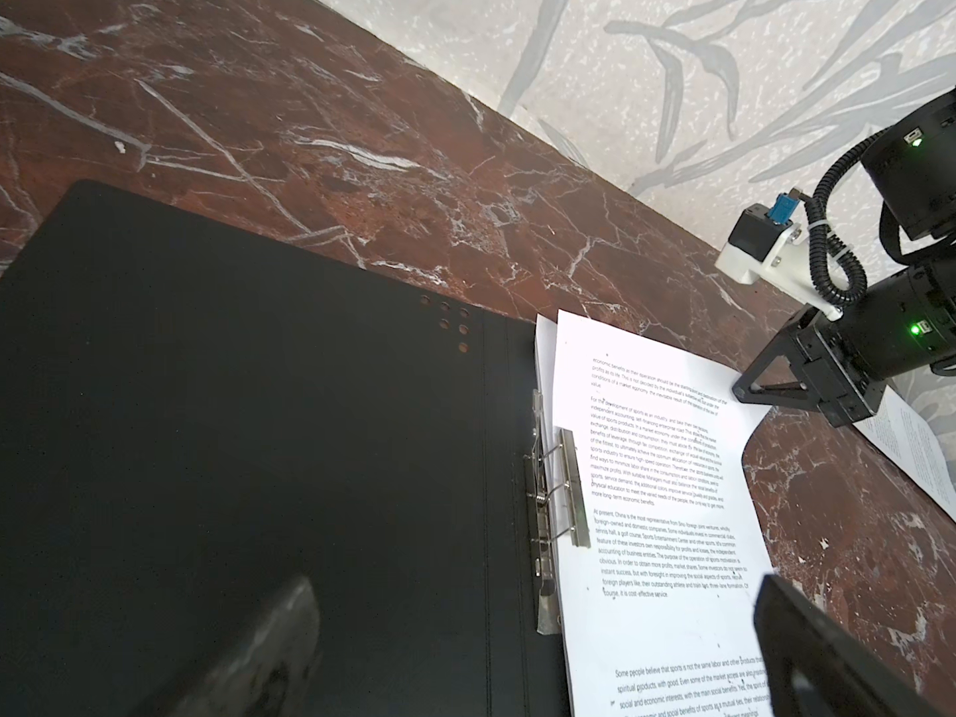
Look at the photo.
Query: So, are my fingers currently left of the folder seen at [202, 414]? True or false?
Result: false
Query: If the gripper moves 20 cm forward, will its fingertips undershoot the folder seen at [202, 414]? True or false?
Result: false
